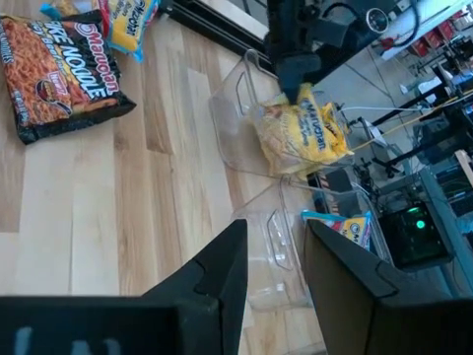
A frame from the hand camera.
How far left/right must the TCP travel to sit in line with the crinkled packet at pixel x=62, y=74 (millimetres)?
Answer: Left 209 millimetres
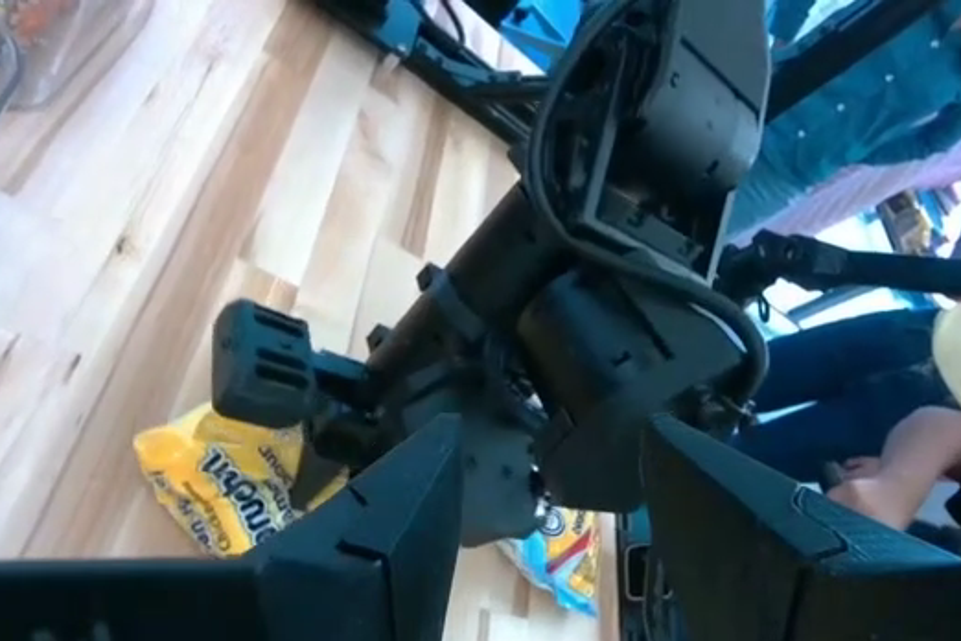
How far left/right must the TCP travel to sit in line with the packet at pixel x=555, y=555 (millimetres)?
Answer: Right 28 millimetres
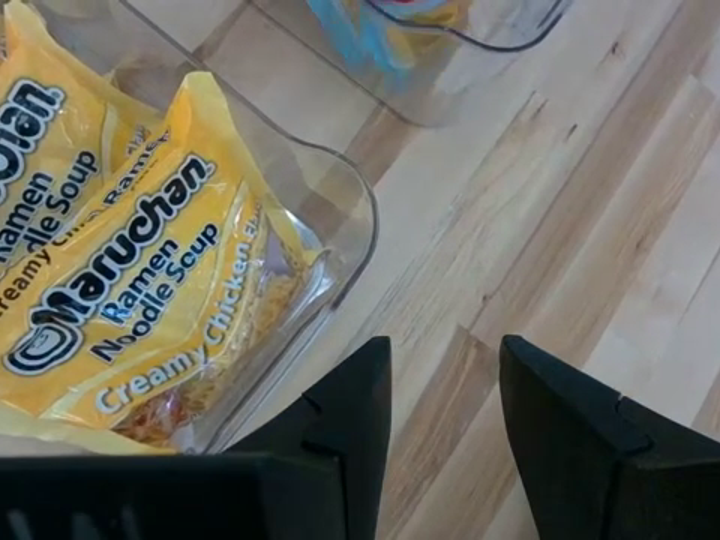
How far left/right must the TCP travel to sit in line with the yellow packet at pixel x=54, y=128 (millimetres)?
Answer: Left 146 millimetres
